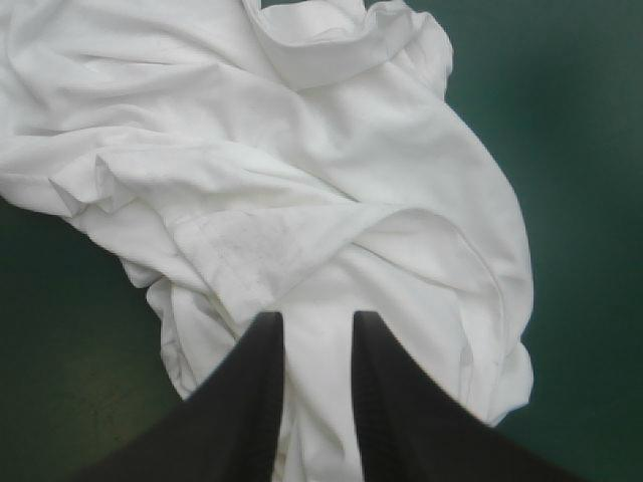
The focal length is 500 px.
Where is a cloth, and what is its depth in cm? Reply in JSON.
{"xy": [273, 158], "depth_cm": 28.4}
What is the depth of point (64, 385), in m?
0.279
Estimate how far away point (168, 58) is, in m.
0.285
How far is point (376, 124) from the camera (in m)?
0.291
